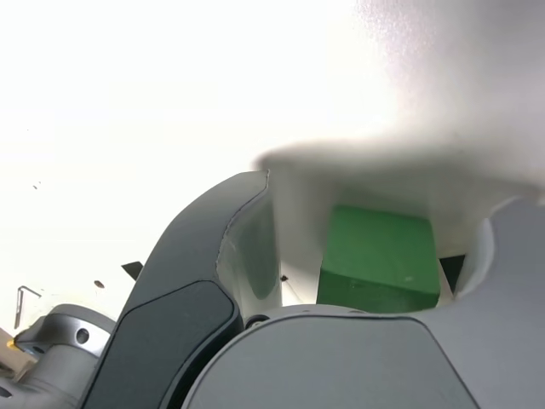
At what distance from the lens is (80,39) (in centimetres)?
13.4

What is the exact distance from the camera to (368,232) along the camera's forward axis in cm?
13.2

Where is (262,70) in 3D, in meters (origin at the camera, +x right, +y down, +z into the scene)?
(-0.003, -0.049, 0.120)

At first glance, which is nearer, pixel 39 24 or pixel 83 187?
pixel 39 24

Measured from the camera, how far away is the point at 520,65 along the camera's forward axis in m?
0.098

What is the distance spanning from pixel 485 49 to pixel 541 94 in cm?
2.2

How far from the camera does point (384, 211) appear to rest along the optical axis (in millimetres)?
141

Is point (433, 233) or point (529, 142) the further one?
point (433, 233)

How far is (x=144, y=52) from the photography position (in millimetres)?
129

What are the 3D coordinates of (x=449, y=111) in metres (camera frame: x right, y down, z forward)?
(0.060, -0.031, 0.111)

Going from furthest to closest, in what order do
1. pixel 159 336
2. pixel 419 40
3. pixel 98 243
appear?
pixel 98 243 > pixel 419 40 > pixel 159 336

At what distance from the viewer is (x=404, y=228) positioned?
133 millimetres

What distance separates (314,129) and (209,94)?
1.74 inches

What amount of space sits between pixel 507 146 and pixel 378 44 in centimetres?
5.6

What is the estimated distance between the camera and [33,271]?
0.269 meters

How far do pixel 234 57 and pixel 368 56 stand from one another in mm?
47

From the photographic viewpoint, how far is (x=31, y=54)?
0.145 meters

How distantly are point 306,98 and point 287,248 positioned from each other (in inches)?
3.08

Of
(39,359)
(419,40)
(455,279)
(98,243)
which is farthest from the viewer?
(39,359)

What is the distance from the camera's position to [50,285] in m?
0.275

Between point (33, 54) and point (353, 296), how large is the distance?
16.8 cm

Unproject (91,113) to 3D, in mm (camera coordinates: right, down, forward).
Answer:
(-84, -43, 155)

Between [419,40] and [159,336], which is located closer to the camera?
[159,336]
